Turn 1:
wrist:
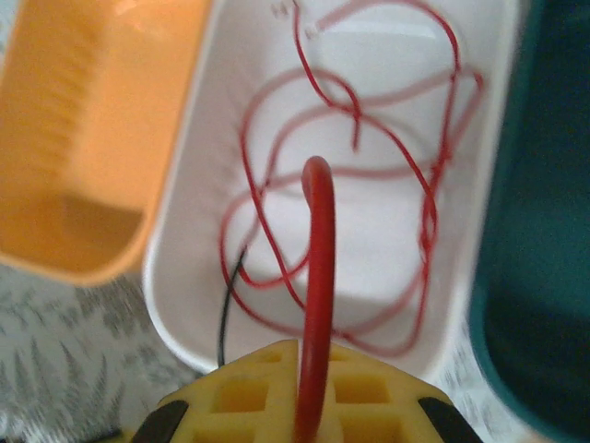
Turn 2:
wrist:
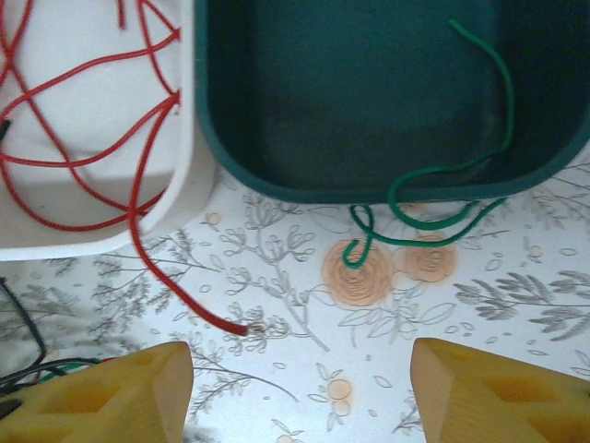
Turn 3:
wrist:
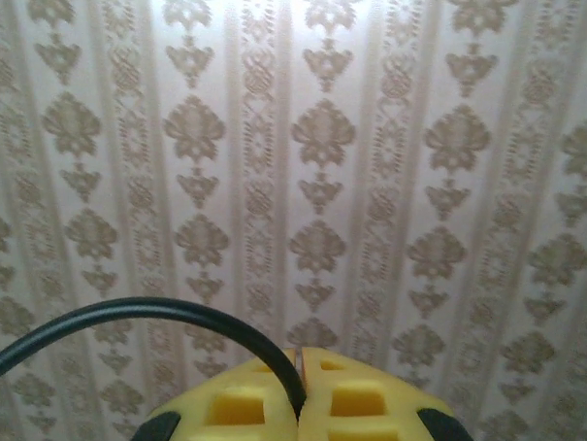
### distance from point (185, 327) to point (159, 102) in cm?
29.3

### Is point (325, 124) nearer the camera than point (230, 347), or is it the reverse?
point (325, 124)

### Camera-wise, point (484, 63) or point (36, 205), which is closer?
point (484, 63)

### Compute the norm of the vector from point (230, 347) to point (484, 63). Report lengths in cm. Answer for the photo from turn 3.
45.4

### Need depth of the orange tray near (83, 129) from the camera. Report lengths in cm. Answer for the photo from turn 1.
30.3

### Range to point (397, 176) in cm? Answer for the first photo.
23.0

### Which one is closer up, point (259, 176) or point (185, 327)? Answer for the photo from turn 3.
point (259, 176)

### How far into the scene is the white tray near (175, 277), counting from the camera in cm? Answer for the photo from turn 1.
21.4

